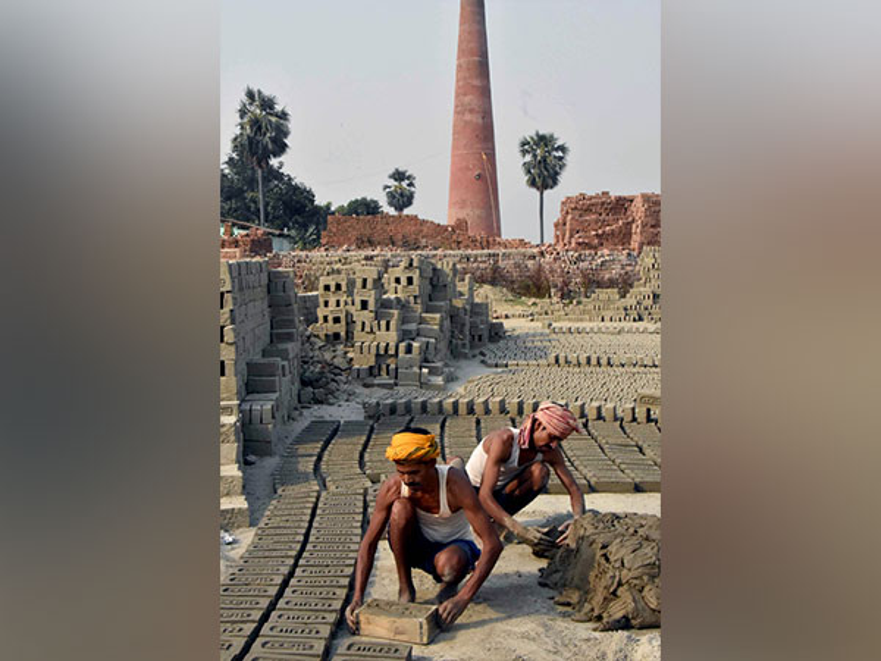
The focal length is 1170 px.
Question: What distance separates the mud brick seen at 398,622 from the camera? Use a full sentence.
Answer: The depth of the mud brick seen at 398,622 is 4.41 m.

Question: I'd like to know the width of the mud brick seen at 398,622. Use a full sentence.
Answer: The width across the mud brick seen at 398,622 works out to 0.14 m.

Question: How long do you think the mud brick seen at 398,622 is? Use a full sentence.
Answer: Measured end to end, the mud brick seen at 398,622 is approximately 0.31 m.

